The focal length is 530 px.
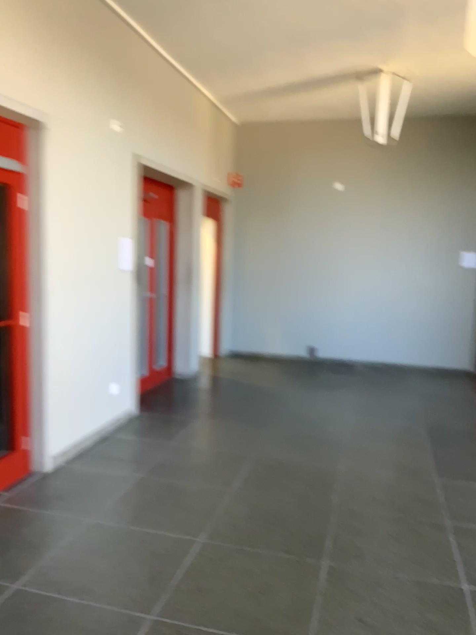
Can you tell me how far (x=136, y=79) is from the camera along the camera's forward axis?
476cm

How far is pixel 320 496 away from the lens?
3.55 metres

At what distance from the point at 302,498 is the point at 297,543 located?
0.55 m

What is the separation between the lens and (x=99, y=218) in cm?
431

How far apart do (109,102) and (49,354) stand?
2.10 metres

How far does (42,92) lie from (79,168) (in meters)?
0.62

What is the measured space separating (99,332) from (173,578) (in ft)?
7.56

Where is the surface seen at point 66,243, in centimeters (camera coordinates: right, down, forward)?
(-123, -49, 386)

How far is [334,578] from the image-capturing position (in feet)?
8.77

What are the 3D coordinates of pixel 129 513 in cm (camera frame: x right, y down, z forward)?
(-65, 122, 322)

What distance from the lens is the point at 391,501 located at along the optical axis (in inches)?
138

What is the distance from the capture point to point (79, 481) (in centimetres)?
363

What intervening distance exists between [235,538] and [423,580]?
3.27 feet

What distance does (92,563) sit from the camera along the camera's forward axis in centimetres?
270

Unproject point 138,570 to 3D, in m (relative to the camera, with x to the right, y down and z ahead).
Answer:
(-0.49, 1.29, 2.65)

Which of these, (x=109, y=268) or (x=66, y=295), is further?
(x=109, y=268)

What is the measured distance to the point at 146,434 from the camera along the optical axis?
4.62 meters

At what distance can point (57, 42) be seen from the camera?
3.61 metres

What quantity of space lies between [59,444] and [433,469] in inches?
111
